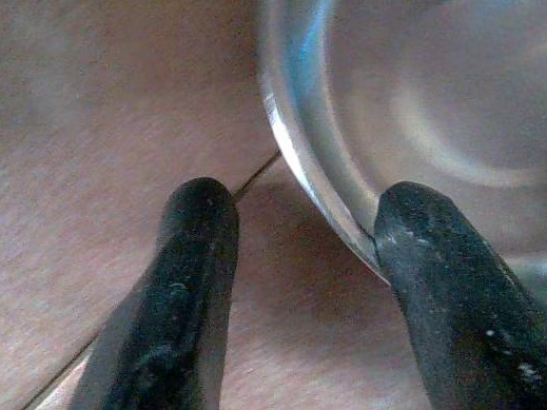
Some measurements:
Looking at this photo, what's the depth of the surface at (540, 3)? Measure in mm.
128 mm.
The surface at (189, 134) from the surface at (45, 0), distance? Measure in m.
0.055 m.
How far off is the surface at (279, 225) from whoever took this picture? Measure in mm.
111 mm.
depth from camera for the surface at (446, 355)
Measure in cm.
6.6 cm.
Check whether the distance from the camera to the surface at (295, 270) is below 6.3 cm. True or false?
False.
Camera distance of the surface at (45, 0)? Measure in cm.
11.5 cm.
